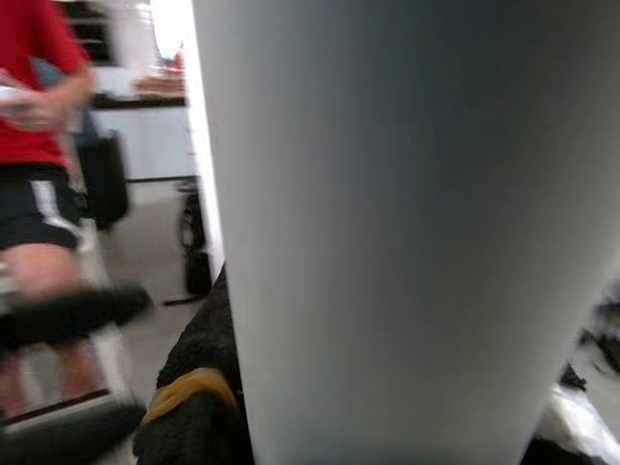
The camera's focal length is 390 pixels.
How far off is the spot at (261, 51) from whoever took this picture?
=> Approximately 4.1 centimetres
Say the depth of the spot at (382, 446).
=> Approximately 6.1 centimetres
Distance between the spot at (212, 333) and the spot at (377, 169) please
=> Approximately 4.2 centimetres
